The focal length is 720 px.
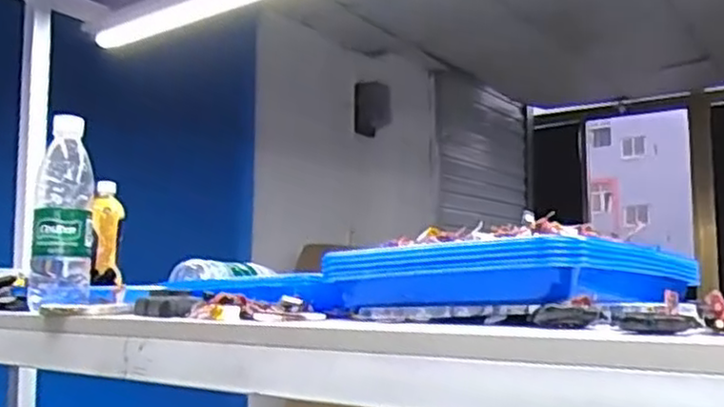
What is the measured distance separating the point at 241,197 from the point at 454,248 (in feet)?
6.67

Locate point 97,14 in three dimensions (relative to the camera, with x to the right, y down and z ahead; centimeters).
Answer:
(-56.6, -40.4, 155.8)

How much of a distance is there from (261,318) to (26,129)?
3.495 ft

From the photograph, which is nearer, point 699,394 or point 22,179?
point 699,394

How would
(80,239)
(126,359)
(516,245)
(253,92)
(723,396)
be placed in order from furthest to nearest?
1. (253,92)
2. (80,239)
3. (126,359)
4. (516,245)
5. (723,396)

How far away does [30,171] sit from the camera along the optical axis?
1467 mm

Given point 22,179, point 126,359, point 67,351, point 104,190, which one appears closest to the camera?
point 126,359

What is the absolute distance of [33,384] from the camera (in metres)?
1.48

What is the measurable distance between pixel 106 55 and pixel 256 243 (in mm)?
984

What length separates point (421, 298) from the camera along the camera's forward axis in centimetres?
58.8

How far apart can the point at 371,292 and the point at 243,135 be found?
196.5 cm

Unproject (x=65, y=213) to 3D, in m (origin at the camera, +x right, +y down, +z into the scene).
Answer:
(-0.325, 0.011, 0.795)

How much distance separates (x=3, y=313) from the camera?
0.82 m

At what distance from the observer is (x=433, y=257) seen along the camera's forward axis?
1.823 feet

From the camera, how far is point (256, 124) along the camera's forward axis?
102.22 inches

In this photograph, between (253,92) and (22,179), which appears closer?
(22,179)

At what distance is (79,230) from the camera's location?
80.3 centimetres

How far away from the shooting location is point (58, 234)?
78.2 cm

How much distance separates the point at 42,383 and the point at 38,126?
53.3cm

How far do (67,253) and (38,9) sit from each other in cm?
85.9

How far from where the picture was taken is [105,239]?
3.908 ft

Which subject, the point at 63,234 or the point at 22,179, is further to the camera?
the point at 22,179

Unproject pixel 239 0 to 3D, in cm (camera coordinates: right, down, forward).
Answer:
(-28.9, -48.0, 171.6)
